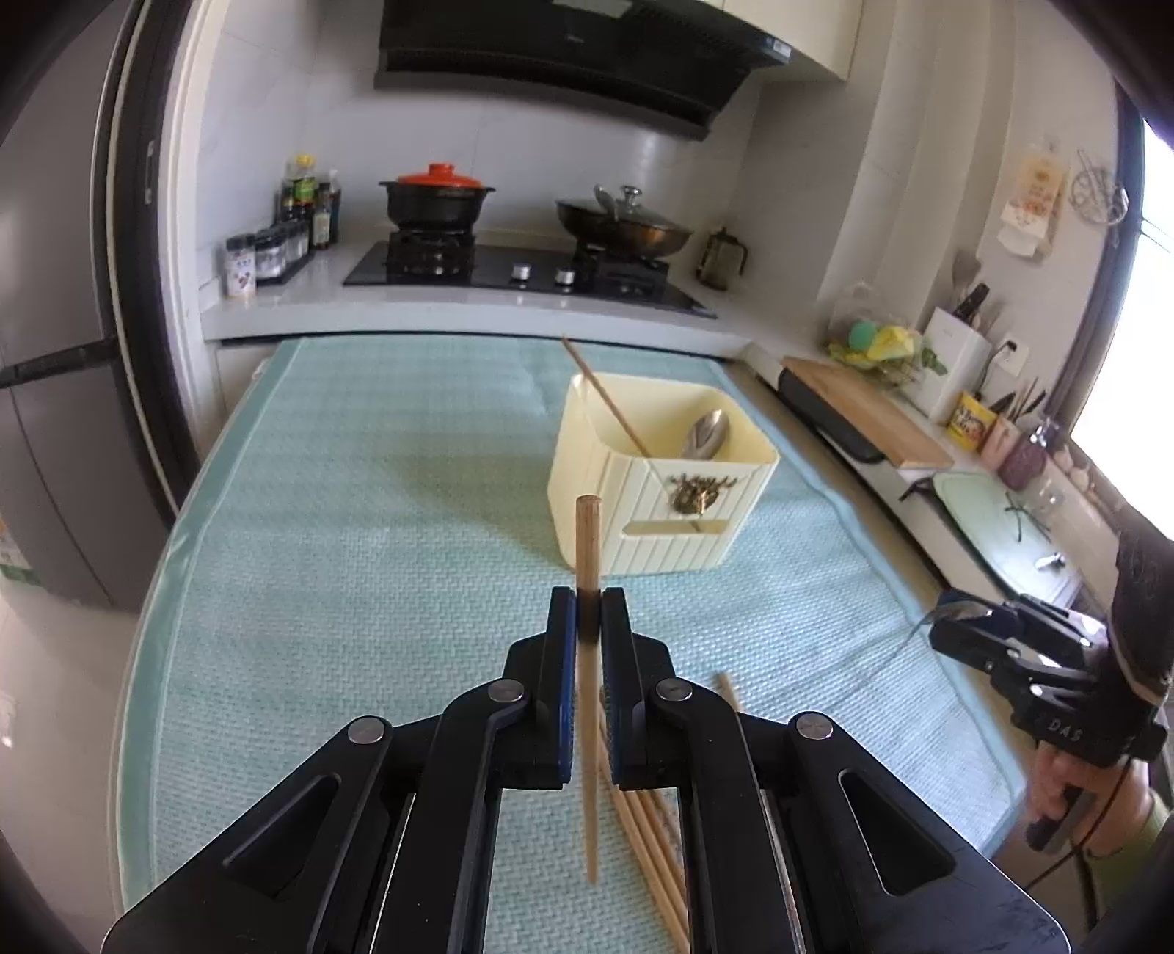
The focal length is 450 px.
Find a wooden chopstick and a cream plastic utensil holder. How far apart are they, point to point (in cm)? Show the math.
Wooden chopstick: pixel (588, 505), depth ≈ 13.8 cm
Cream plastic utensil holder: pixel (646, 534), depth ≈ 35.1 cm
Offset across the image ≈ 5.7 cm
Depth offset = 35.1 − 13.8 = 21.3 cm
Straight-line distance = √(offset across the image² + depth offset²) = √(5.7² + 21.3²) = 22.0 cm
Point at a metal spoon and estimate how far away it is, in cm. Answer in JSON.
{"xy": [706, 435], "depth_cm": 41.6}
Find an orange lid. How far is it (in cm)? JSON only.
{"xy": [438, 173], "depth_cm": 71.6}
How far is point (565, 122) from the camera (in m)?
0.906
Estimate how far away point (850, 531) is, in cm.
49.9
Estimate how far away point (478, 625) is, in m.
0.312
